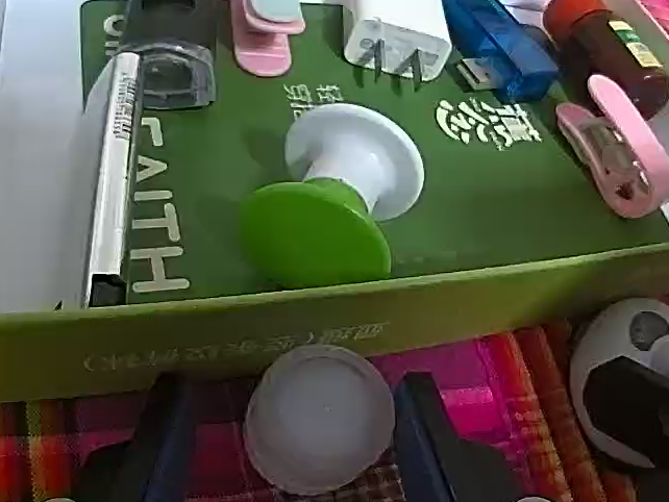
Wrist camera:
Does the white charger fall short of being as far from the camera as the white translucent cap at (x=319, y=435)? No.
Starting at the camera, which would the arm touch after the shorter straight move, the white charger or the white translucent cap at (x=319, y=435)? The white translucent cap.
